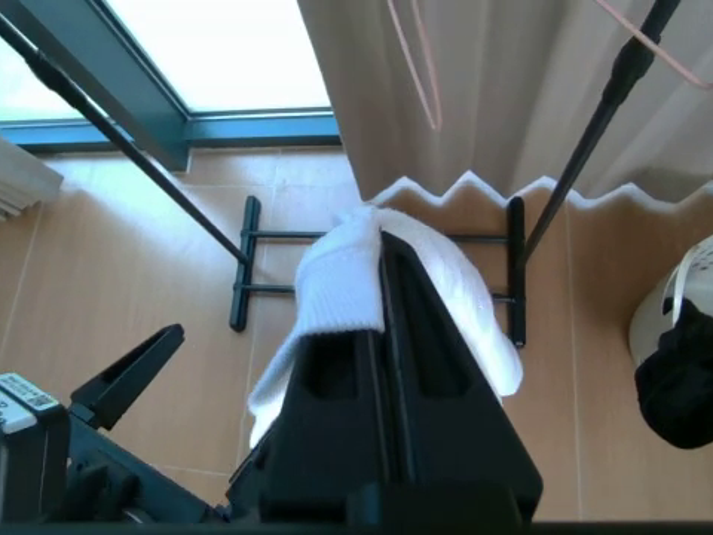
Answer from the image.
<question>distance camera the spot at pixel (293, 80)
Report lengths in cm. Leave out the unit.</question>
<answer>132.7</answer>
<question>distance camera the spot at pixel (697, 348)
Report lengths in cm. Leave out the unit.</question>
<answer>90.0</answer>
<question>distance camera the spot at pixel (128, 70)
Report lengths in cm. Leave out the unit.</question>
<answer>125.3</answer>
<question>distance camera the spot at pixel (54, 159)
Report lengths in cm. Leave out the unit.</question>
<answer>167.3</answer>
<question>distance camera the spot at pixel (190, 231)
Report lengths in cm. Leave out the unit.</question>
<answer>152.8</answer>
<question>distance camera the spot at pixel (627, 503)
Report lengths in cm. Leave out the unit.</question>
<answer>117.2</answer>
